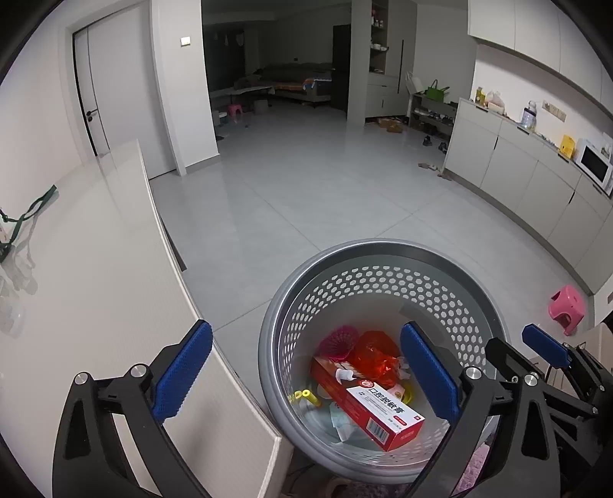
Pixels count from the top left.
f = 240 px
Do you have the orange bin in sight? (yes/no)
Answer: No
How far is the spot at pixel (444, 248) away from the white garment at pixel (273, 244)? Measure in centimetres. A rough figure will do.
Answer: Can't see any white garment
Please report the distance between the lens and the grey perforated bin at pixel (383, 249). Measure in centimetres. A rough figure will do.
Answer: 28 cm
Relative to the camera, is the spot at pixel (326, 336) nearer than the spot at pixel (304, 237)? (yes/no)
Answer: Yes
